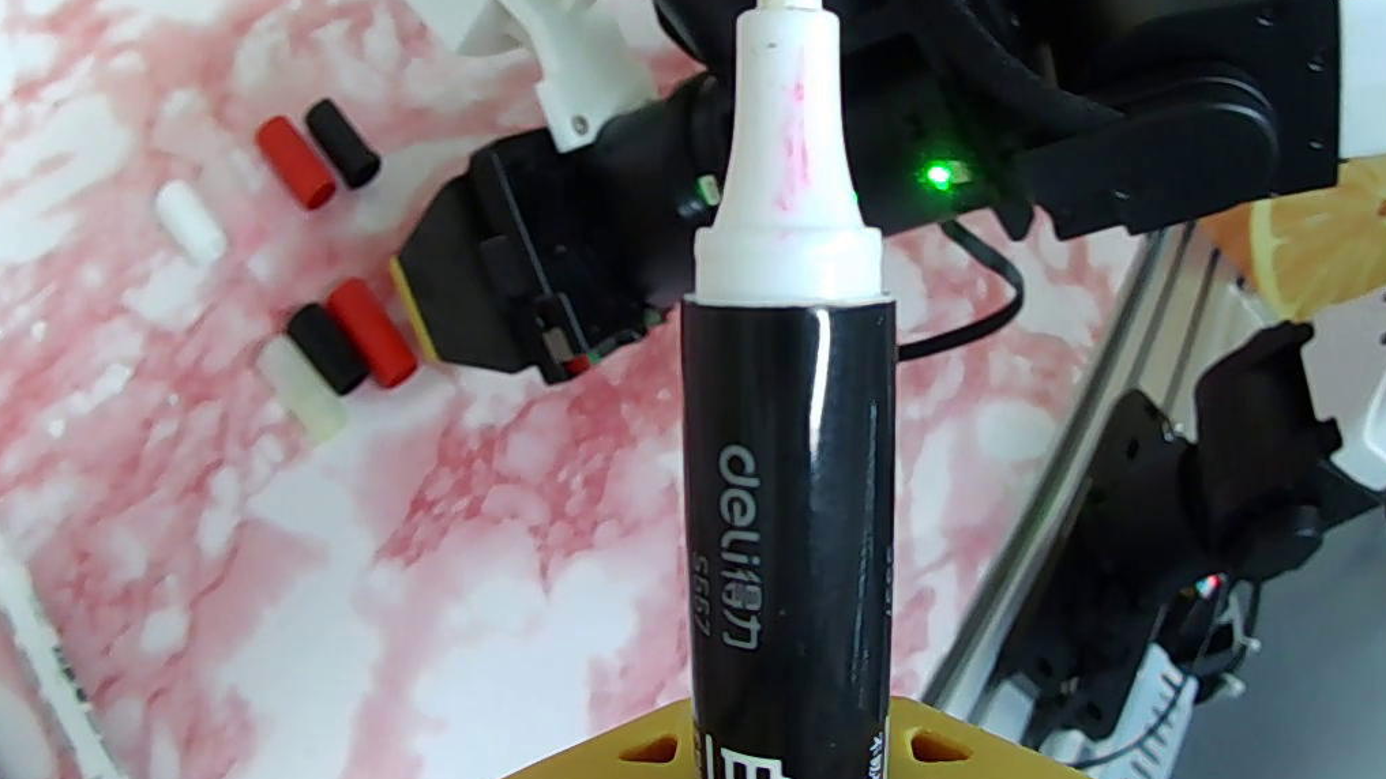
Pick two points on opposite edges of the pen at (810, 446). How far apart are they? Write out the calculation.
Physical size: about 1.4 cm
Opposite edges: (684, 446), (893, 446)
Apparent size = 893 - 684 = 209 px
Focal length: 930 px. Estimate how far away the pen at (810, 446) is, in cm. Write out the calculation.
Depth = focal length * physical size / apparent size = 930 * 1.4 / 209 = 6.2 cm
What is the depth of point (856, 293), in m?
0.06
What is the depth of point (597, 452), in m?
0.32
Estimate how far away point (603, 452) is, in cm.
32.1
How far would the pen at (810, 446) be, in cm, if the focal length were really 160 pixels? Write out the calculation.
Depth = focal length * physical size / apparent size = 160 * 1.4 / 209 = 1.1 cm
